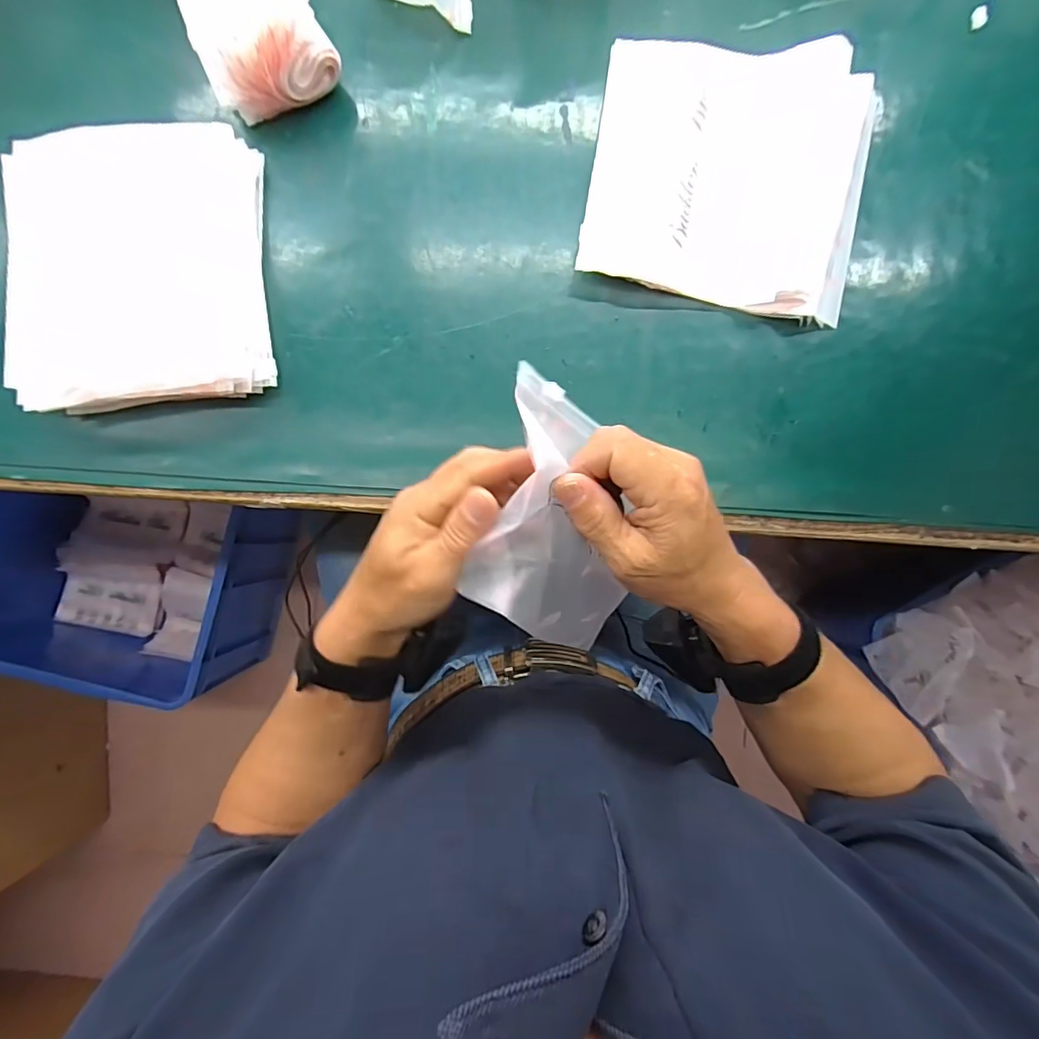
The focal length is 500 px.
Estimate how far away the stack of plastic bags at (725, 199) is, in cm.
38.0
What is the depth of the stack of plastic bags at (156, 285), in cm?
36.3
